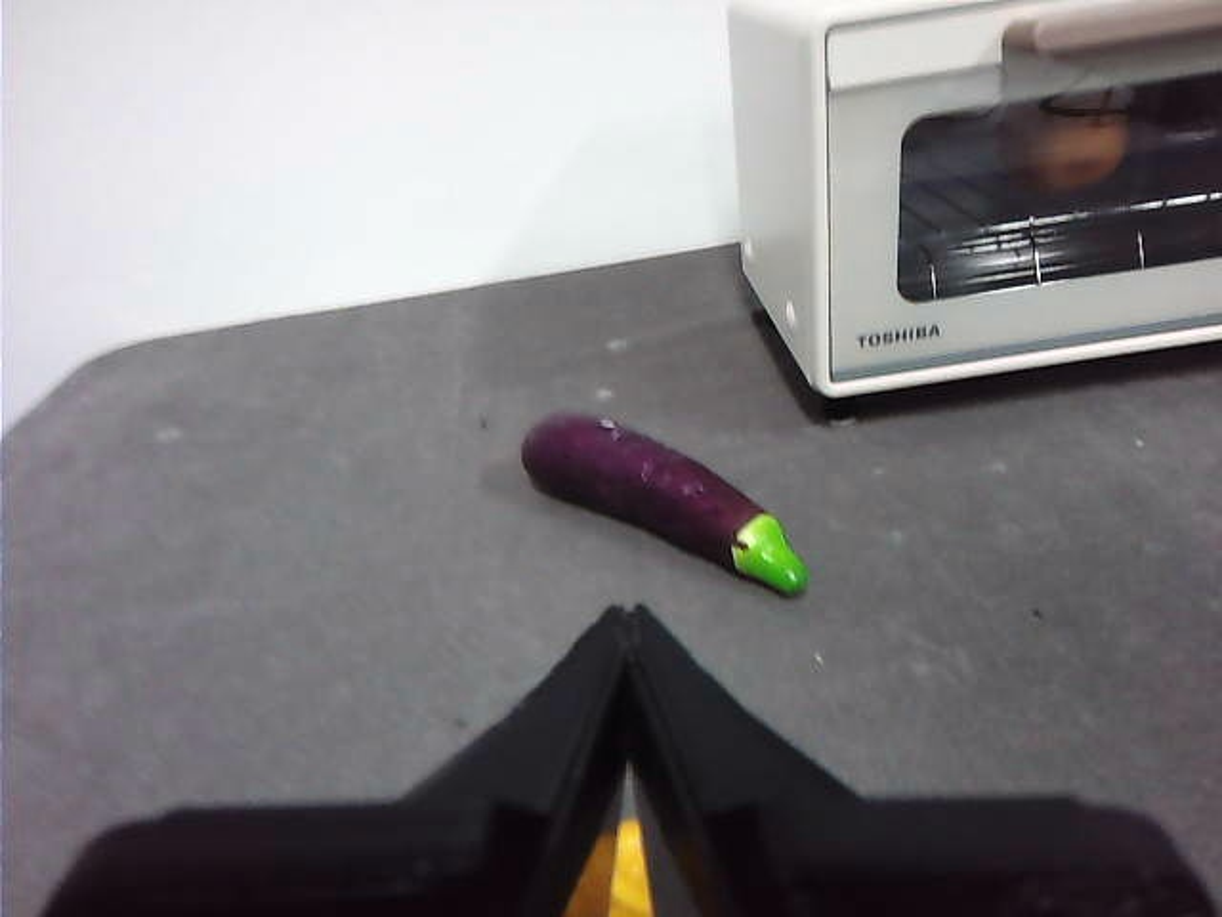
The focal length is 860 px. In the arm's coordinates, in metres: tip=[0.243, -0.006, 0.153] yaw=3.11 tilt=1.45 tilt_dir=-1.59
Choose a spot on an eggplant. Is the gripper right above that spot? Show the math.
Eggplant: pixel (659, 495)
Spot straight below the gripper: below the image
Error right in the image ≈ 0.002 m
Error up in the image ≈ 0.234 m
Image right, in the arm's axes = (cos(yaw), sin(yaw)) = (cos(3.11), sin(3.11)) = (-1.000, 0.032)
Image up, in the arm's axes = (-sin(yaw), cos(yaw)) = (-0.032, -1.000)
Move = error right * image right + error up * image up = 0.002 * (-1.000, 0.032) + 0.234 * (-0.032, -1.000) = (-0.009, -0.234) m
Target = tip + move = (0.243, -0.006) + (-0.009, -0.234) = (0.234, -0.240) m
Length of the move = sqrt((-0.009)^2 + (-0.234)^2) = 0.234 m
Lined up (within 0.02 m)? 0.234 >= 0.02, so no
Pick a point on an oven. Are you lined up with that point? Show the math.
Oven: pixel (785, 190)
Spot straight below the gripper: below the image
Error right in the image ≈ 0.081 m
Error up in the image ≈ 0.366 m
Image right, in the arm's axes = (cos(yaw), sin(yaw)) = (cos(3.11), sin(3.11)) = (-1.000, 0.032)
Image up, in the arm's axes = (-sin(yaw), cos(yaw)) = (-0.032, -1.000)
Move = error right * image right + error up * image up = 0.081 * (-1.000, 0.032) + 0.366 * (-0.032, -1.000) = (-0.093, -0.363) m
Target = tip + move = (0.243, -0.006) + (-0.093, -0.363) = (0.150, -0.369) m
Length of the move = sqrt((-0.093)^2 + (-0.363)^2) = 0.375 m
Lined up (within 0.02 m)? 0.375 >= 0.02, so no
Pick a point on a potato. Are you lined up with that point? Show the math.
Potato: pixel (1079, 144)
Spot straight below the gripper: below the image
Error right in the image ≈ 0.203 m
Error up in the image ≈ 0.314 m
Image right, in the arm's axes = (cos(yaw), sin(yaw)) = (cos(3.11), sin(3.11)) = (-1.000, 0.032)
Image up, in the arm's axes = (-sin(yaw), cos(yaw)) = (-0.032, -1.000)
Move = error right * image right + error up * image up = 0.203 * (-1.000, 0.032) + 0.314 * (-0.032, -1.000) = (-0.213, -0.308) m
Target = tip + move = (0.243, -0.006) + (-0.213, -0.308) = (0.030, -0.314) m
Length of the move = sqrt((-0.213)^2 + (-0.308)^2) = 0.374 m
Lined up (within 0.02 m)? 0.374 >= 0.02, so no
